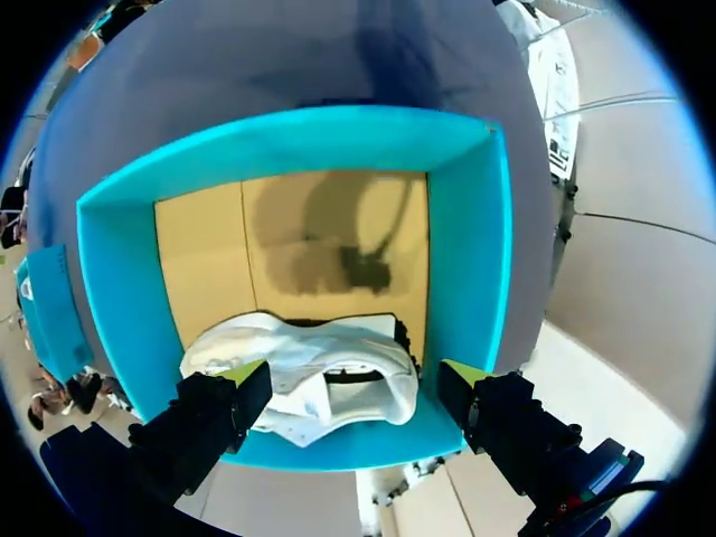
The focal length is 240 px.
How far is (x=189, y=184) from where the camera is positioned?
0.631ft

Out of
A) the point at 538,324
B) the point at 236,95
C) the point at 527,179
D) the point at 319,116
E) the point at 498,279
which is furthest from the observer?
the point at 538,324

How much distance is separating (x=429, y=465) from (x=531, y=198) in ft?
7.453

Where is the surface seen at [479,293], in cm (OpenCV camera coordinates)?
(9.8, 1.6, 17.0)

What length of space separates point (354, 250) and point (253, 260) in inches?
4.64

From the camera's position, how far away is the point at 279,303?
27.1 centimetres

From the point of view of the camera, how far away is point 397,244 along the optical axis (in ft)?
0.870

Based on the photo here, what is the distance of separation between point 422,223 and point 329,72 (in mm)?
225

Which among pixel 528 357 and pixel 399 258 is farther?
pixel 528 357

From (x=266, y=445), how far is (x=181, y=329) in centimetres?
20.3

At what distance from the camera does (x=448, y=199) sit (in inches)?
8.19

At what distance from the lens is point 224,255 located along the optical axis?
0.829 feet

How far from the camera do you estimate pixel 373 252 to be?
265 millimetres

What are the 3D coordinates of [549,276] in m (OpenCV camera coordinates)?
(0.327, 0.005, 0.302)

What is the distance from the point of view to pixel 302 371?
187mm

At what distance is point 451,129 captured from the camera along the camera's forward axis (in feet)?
0.395

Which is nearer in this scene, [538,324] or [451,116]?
[451,116]

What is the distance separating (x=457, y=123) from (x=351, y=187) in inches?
5.88

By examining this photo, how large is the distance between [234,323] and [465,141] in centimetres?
29.7

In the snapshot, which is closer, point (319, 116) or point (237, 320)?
point (319, 116)

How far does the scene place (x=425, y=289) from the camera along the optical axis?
0.920 ft

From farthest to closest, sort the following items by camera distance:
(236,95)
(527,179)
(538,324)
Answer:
(538,324)
(527,179)
(236,95)

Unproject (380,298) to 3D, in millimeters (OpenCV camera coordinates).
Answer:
(29, 28, 278)
